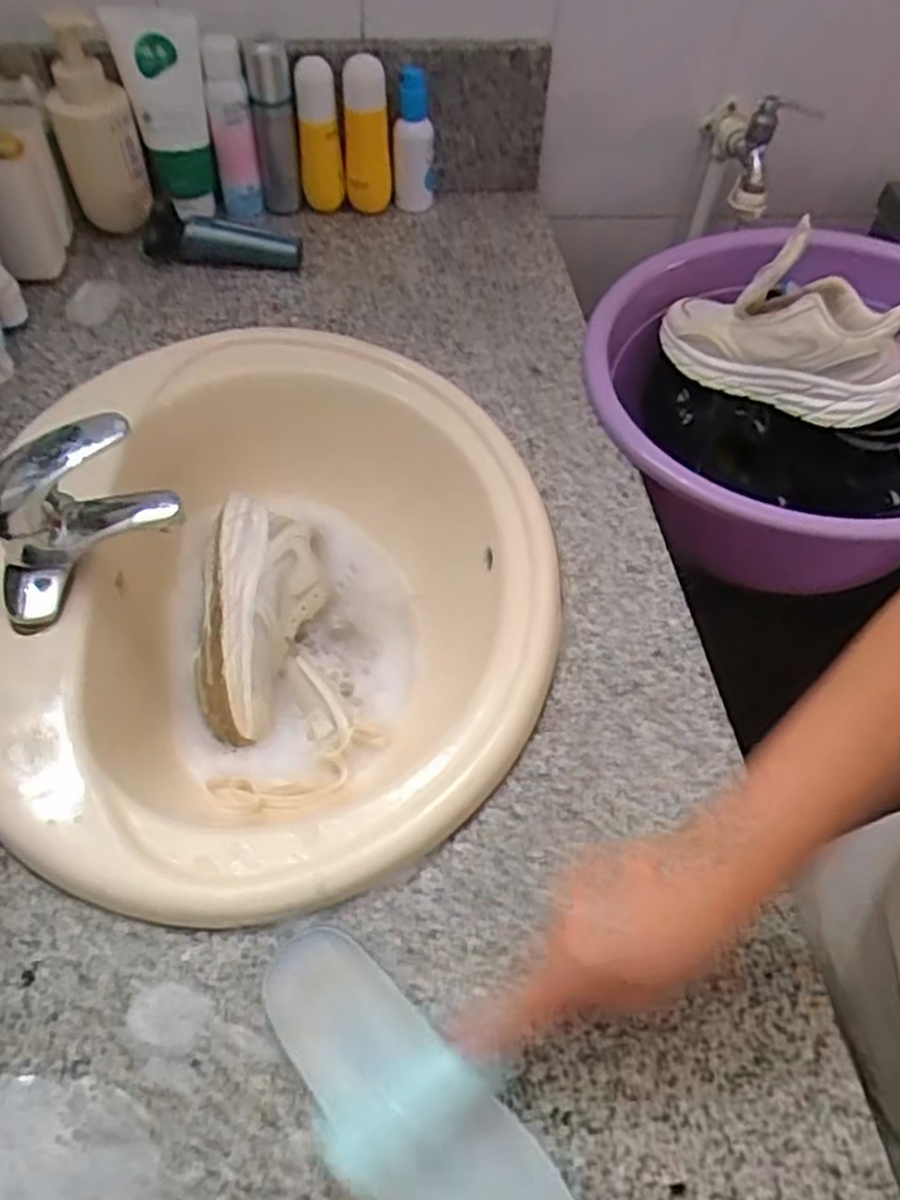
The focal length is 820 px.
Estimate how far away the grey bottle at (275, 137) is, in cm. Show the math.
Opposite edges: (262, 36), (288, 215)
Physical size ≈ 19.3 cm
Apparent size = √((288 − 262)² + (215 − 36)²) = 181 px
Depth = focal length × physical size / apparent size = 820 × 19.3 / 181 = 87.4 cm
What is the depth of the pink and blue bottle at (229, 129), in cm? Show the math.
Opposite edges: (217, 34), (246, 222)
Physical size ≈ 20.2 cm
Apparent size = √((246 − 217)² + (222 − 34)²) = 190 px
Depth = focal length × physical size / apparent size = 820 × 20.2 / 190 = 87.2 cm
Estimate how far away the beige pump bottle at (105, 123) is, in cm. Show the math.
Opposite edges: (54, 11), (129, 234)
Physical size ≈ 23.9 cm
Apparent size = √((129 − 54)² + (234 − 11)²) = 235 px
Depth = focal length × physical size / apparent size = 820 × 23.9 / 235 = 83.4 cm
